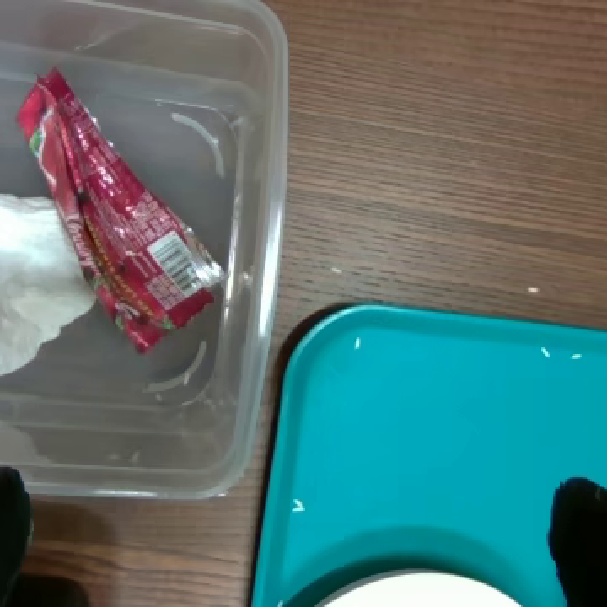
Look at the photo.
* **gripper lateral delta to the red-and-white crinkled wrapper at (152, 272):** Left by 7 cm
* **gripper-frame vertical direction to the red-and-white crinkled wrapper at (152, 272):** Down
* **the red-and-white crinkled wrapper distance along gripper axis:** 19 cm
